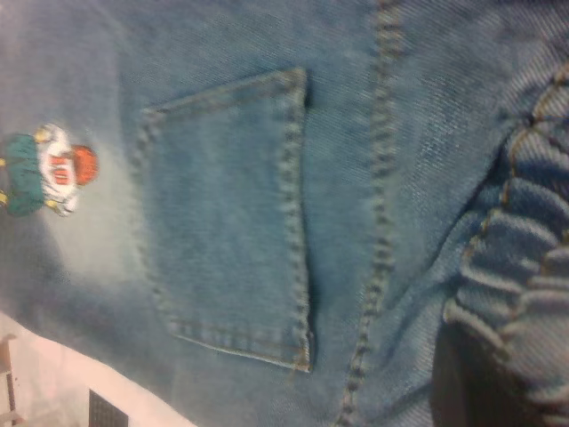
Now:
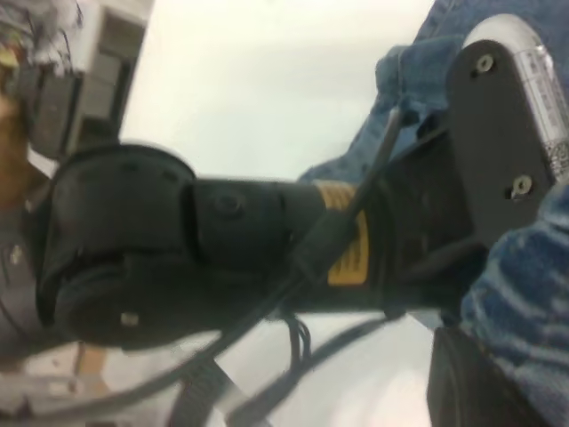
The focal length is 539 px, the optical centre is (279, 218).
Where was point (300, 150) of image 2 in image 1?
out of view
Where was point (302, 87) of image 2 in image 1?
out of view
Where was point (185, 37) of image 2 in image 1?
out of view
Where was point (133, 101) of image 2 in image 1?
out of view
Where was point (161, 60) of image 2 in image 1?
out of view
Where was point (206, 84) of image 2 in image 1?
out of view
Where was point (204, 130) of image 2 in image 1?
out of view
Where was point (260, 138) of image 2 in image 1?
out of view
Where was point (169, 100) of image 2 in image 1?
out of view
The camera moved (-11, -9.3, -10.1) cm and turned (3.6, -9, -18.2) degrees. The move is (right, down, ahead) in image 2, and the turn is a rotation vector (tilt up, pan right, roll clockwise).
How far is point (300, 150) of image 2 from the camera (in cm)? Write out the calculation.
Match in image 1: out of view, so can't triangulate
Estimated depth ≈ 50.6 cm
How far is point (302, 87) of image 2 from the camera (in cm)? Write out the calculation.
Match in image 1: out of view, so can't triangulate
Estimated depth ≈ 51.5 cm
